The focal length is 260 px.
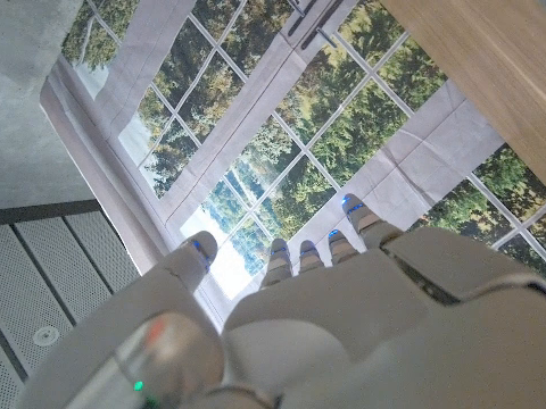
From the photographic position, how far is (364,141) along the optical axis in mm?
515

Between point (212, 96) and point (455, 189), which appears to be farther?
point (212, 96)

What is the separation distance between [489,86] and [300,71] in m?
0.352

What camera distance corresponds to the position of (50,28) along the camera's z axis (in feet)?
2.896

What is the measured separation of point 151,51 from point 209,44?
0.190 metres

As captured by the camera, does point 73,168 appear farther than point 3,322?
Yes

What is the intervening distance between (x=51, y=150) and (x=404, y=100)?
141.3cm

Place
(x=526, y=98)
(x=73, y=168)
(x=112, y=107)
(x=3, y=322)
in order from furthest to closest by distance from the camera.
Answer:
1. (x=73, y=168)
2. (x=3, y=322)
3. (x=112, y=107)
4. (x=526, y=98)

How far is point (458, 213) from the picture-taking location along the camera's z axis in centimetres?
45.2

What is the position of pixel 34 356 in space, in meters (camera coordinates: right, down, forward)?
(-0.884, 0.525, 1.048)

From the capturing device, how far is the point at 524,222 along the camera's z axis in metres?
0.413

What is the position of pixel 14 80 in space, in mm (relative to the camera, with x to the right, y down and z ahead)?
(-833, -370, 936)

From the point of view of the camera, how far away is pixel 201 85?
26.65 inches

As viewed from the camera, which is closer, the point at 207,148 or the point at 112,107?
the point at 207,148

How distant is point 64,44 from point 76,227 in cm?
88.4

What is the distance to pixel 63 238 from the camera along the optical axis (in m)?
1.378

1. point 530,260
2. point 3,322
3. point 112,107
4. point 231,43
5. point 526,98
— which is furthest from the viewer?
point 3,322

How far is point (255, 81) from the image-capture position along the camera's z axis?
610 millimetres

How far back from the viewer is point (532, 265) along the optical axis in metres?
0.413

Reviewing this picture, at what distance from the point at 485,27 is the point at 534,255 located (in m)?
0.377

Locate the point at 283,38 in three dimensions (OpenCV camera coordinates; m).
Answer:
(0.027, -0.339, 0.571)

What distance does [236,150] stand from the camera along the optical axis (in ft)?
2.116

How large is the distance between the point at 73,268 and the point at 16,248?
0.695ft
